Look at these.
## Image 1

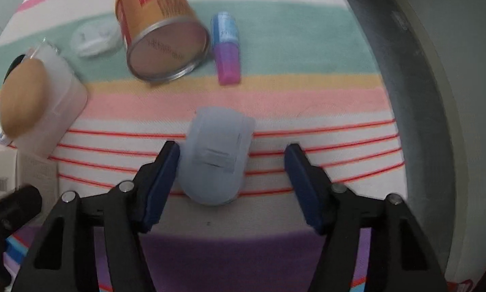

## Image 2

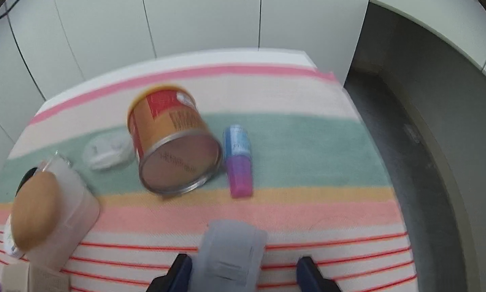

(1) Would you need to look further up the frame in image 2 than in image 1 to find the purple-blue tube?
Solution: No.
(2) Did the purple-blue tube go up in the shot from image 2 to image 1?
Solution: Yes.
